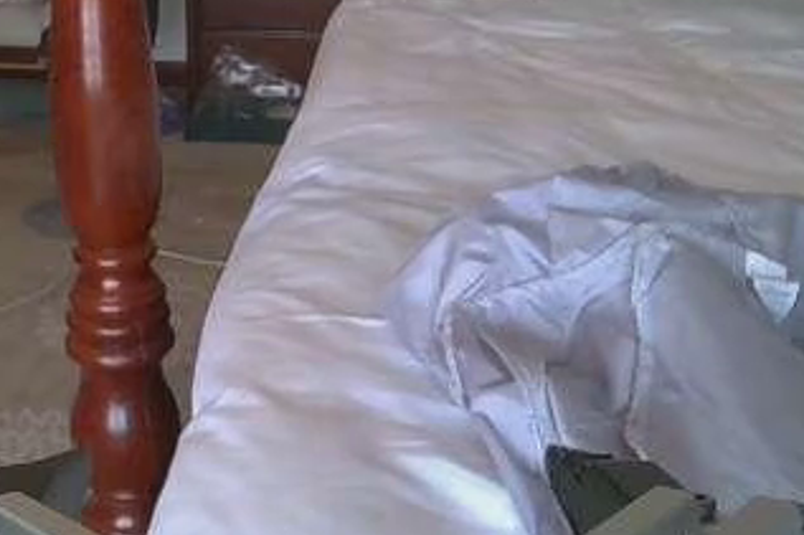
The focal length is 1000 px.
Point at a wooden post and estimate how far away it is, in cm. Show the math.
Pixel: (102, 84)
Edge pixels: (52, 83), (153, 76)
Size in the image = √((153 - 52)² + (83 - 76)²) = 101 px
Physical size ≈ 8.6 cm
Depth = focal length × physical size / size in the image = 1000 × 8.6 / 101 = 85.1 cm
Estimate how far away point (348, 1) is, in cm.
177.4
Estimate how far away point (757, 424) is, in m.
0.39
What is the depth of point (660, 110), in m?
1.03
